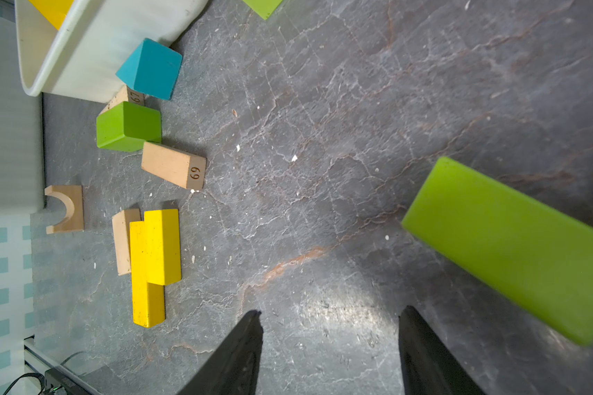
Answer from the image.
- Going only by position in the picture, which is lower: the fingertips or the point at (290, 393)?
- the point at (290, 393)
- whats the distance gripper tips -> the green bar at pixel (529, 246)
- approximately 7.5 cm
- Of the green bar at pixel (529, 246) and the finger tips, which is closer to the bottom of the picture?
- the finger tips
